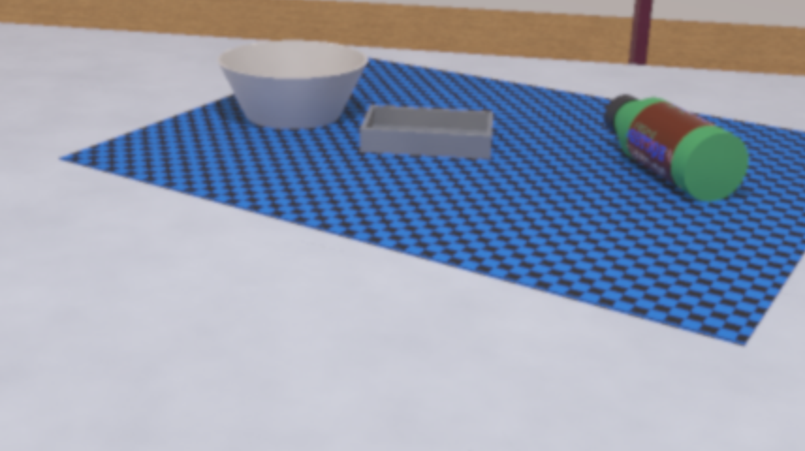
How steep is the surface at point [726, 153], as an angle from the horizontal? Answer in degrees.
around 90°
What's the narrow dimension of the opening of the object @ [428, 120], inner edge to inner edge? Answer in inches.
around 2.1 inches
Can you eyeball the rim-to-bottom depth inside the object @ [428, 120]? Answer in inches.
around 0.6 inches
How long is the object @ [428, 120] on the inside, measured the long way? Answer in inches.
around 3.4 inches
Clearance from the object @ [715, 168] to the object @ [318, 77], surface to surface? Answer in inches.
around 7.1 inches
